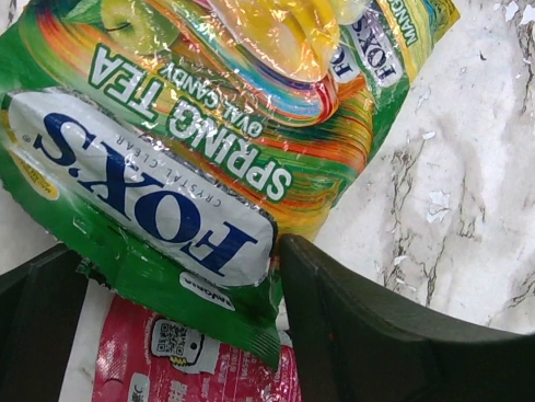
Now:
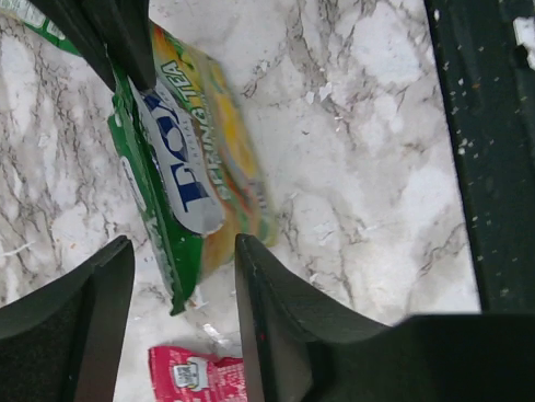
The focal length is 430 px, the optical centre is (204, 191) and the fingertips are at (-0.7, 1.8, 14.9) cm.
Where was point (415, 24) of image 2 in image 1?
out of view
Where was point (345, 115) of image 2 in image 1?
[534, 62]
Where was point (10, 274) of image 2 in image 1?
out of view
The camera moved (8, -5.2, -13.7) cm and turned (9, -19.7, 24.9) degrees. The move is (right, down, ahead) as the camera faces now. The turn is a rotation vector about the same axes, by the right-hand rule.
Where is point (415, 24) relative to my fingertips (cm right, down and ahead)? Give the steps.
Match in image 1: out of view, so can't triangulate
Depth by eye ~ 28.4 cm
Right of the camera ~ 14.1 cm
Down from the camera ~ -11.2 cm
From the fingertips = (right, down, depth) - fingertips = (14.1, -11.2, 28.4) - (-0.7, 1.8, 14.9) = (14.8, -13.0, 13.5) cm
Would the fingertips close on that exact spot? no
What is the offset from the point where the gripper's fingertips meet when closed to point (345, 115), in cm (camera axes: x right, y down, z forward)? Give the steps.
Match in image 1: (534, 62)
Lens distortion: small
Corrected for the turn = (534, 62) rotated by (-9, 19.7, -24.9) degrees = (702, -103)
Parallax in x = 702 - 345 = 357 px
Pixels from centre = 702 - 204 = 498 px
Depth = (focal length * move right - pixels from centre * move ahead) / parallax = (430 * 8 - 498 * (-13.7)) / 357 = (3440 - (-6822.6)) / 357 = 10262.6 / 357 = 28.7 cm
Right of the camera = (x - centre x) * depth / focal length = (345 - 204) * 28.7 / 430 = 9.4 cm
Down from the camera = (y - centre y) * depth / focal length = (115 - 191) * 28.7 / 430 = -5.1 cm
From the fingertips = (right, down, depth) - fingertips = (9.4, -5.1, 28.7) - (-0.7, 1.8, 14.9) = (10.1, -6.9, 13.8) cm
Would the fingertips close on that exact spot? no
